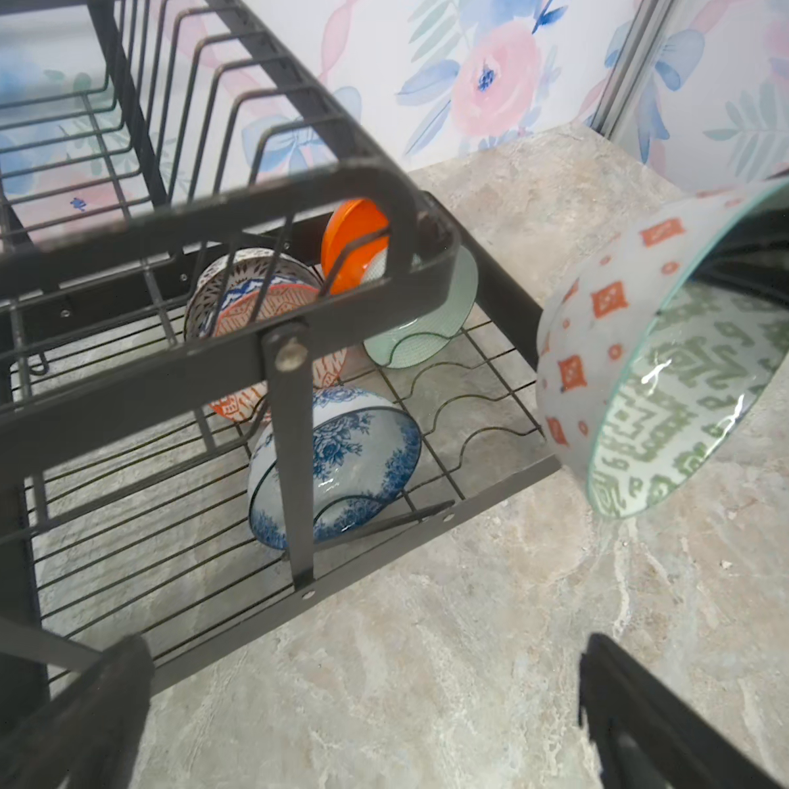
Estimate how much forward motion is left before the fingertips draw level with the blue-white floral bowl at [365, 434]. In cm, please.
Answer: 21.4
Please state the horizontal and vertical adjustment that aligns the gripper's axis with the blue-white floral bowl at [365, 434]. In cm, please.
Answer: right: 0.3 / down: 7.3
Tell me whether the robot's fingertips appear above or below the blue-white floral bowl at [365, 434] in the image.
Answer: below
